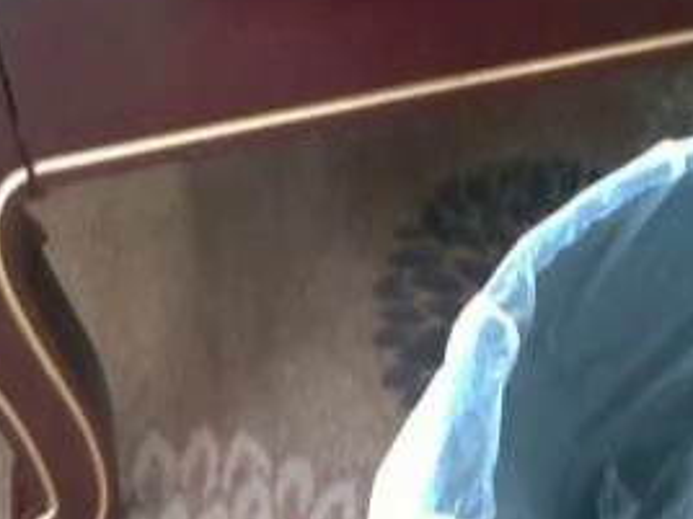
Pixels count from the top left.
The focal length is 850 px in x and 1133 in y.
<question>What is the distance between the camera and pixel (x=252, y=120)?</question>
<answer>approximately 49.2 cm</answer>
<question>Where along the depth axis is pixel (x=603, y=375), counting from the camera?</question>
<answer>approximately 22.2 cm</answer>
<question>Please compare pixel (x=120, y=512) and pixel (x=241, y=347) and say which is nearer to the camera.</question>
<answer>pixel (x=120, y=512)</answer>
